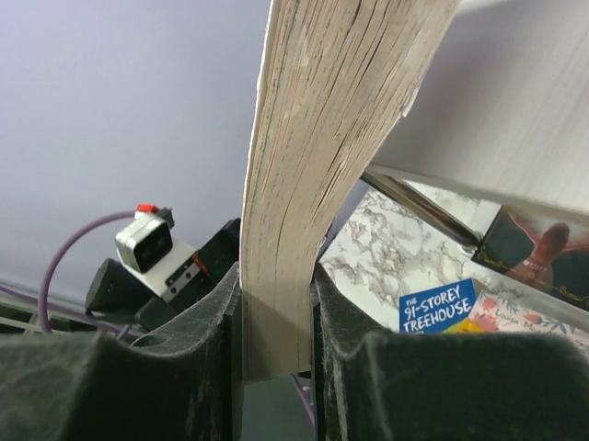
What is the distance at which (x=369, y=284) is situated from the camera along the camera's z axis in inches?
26.44

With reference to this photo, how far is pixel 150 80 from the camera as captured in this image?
1.985 ft

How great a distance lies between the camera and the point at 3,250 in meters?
0.645

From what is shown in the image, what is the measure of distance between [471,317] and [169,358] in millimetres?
458

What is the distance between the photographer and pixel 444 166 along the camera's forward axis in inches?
6.78

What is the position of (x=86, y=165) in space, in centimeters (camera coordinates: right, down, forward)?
(-37.3, -10.1, 63.0)

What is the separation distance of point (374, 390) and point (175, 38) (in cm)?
67.3

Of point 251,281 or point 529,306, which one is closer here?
point 251,281

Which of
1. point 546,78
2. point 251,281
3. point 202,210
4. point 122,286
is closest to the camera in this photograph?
point 251,281

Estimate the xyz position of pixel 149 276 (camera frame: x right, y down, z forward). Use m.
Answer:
(-0.135, 0.048, 0.328)

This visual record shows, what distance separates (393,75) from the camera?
10.0 cm

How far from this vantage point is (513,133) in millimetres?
148

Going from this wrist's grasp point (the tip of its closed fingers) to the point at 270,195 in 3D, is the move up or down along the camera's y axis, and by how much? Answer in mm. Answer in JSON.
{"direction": "up", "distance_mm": 28}

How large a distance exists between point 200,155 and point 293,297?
0.614 m

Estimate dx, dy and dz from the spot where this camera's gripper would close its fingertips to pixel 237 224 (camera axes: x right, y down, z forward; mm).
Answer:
(-55, -18, 221)

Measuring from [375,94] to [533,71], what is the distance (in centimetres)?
9.8

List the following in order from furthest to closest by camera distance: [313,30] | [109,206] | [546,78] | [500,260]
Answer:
1. [109,206]
2. [500,260]
3. [546,78]
4. [313,30]

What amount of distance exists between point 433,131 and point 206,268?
246mm

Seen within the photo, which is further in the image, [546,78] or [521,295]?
[521,295]

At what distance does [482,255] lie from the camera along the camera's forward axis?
433 millimetres

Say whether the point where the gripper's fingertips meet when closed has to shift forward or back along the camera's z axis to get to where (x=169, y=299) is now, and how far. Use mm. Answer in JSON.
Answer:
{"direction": "forward", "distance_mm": 178}

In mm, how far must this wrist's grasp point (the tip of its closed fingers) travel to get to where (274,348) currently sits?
36

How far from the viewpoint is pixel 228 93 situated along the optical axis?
0.653 m

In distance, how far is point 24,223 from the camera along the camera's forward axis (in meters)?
0.638

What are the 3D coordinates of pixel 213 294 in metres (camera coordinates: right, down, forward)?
(-0.025, 0.021, 0.106)

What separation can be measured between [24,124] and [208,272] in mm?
471

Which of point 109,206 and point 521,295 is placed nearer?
point 521,295
